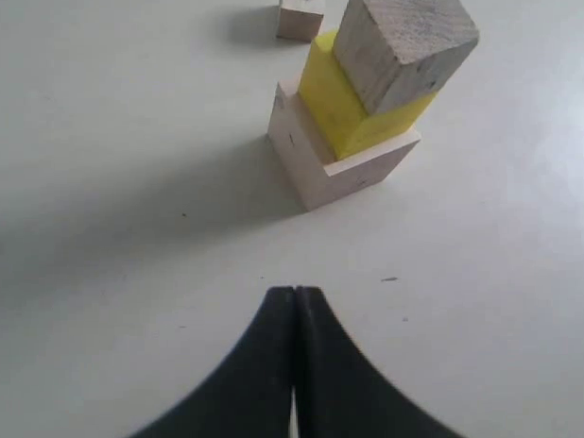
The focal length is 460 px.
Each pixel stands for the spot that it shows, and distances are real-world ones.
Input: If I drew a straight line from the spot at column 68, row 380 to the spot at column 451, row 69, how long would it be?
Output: Close to 316mm.
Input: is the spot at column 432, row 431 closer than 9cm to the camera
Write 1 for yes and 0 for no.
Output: 1
